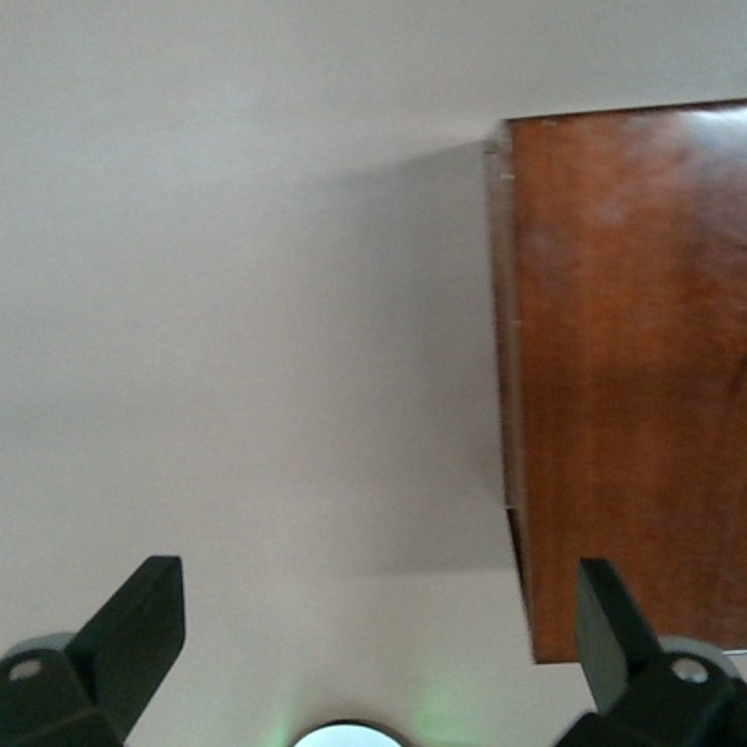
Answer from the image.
From the wrist camera, does the wooden box at (732,282) show up left or right of the gripper? Reply in plain English.
To grasp the wooden box at (732,282), the jaws have to slide right.
How far away along the pointing direction is the wooden box at (732,282) from the gripper fingertips? Round it. Reply in plain English.
Along where the gripper points, the separation between its tips and the wooden box at (732,282) is 9 inches.
End effector frame, image vertical: up or down toward the wooden box at (732,282)? Reply in plain English.
In the wrist camera frame, the gripper points at the wooden box at (732,282) by going up.
